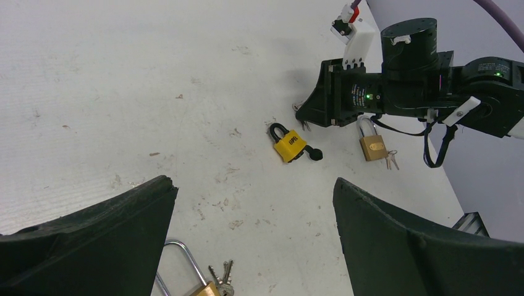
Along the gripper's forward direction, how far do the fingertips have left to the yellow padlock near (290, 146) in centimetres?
about 19.0 centimeters
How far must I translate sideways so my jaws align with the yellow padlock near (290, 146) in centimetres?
4.9 centimeters to the right
